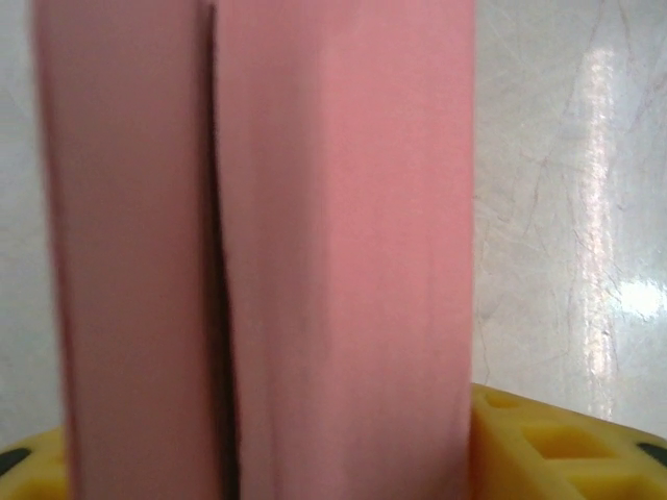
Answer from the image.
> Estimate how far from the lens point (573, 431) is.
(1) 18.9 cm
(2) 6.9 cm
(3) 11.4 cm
(2) 6.9 cm
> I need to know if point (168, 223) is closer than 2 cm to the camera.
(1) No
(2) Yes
(1) No
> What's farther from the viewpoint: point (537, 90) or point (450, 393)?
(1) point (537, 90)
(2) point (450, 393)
(1) point (537, 90)
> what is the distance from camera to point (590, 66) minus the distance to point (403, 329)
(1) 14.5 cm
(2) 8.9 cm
(2) 8.9 cm
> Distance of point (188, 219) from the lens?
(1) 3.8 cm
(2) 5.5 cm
(2) 5.5 cm
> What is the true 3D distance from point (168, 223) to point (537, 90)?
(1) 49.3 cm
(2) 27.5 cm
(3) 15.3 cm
(3) 15.3 cm
